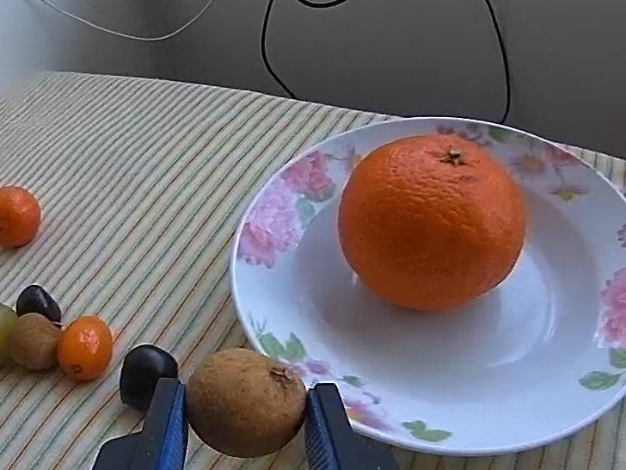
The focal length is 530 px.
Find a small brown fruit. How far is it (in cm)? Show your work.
Pixel: (248, 402)
Opposite edges: (186, 383), (301, 426)
Apparent size = sqrt((301 - 186)^2 + (426 - 383)^2) = 123 px
Actual size: about 2.7 cm
Depth = focal length * actual size / apparent size = 530 * 2.7 / 123 = 11.6 cm
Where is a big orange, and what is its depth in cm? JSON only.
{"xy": [432, 234], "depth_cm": 17.2}
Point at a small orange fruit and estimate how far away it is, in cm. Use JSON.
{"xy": [84, 349], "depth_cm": 21.6}
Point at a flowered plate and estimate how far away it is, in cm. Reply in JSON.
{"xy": [581, 383], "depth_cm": 15.0}
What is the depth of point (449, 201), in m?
0.171
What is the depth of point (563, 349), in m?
0.170
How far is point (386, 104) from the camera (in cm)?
53.7
